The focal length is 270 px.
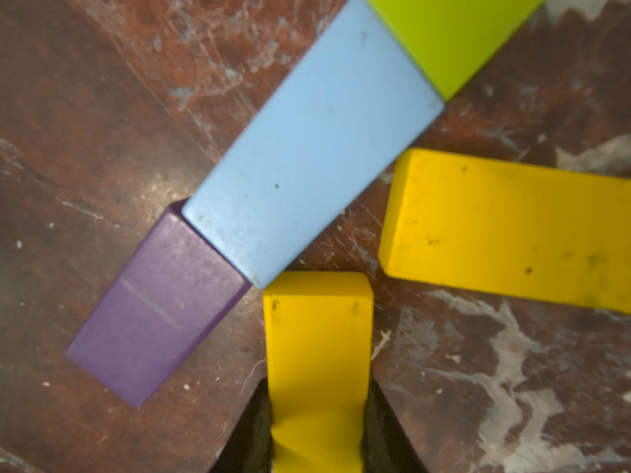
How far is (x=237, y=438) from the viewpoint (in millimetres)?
63

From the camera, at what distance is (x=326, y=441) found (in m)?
0.081

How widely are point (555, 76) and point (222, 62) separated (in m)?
0.085

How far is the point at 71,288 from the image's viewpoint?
0.308 ft

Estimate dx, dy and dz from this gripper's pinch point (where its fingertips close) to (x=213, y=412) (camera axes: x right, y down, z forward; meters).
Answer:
(-0.041, 0.014, 0.010)

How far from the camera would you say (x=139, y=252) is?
0.233ft

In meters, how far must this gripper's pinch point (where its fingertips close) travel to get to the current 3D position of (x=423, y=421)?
0.041

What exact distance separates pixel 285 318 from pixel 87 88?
82 mm

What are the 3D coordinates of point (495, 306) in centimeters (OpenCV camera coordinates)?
(5.7, 2.1, 8.4)

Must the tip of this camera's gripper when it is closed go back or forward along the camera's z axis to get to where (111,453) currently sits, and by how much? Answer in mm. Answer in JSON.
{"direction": "forward", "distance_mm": 21}

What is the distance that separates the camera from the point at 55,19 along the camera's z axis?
0.071 m

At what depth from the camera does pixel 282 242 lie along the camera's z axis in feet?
0.222

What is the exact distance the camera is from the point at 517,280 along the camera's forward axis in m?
0.067

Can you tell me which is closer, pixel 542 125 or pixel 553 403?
pixel 542 125

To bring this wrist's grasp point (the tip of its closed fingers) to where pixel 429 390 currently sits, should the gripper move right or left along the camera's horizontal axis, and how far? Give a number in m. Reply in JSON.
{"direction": "right", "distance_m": 0.040}

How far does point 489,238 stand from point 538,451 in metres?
0.091

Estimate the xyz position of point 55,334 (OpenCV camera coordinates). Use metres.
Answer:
(-0.098, 0.034, 0.100)

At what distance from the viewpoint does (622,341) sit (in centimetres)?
8.4

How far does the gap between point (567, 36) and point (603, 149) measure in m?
0.029

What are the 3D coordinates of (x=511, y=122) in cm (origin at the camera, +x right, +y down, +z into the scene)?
(5.1, -2.8, 6.9)

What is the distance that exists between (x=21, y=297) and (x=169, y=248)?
7.5 centimetres

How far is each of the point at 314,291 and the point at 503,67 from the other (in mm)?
71

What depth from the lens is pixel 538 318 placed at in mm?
84

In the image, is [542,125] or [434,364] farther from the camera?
[434,364]
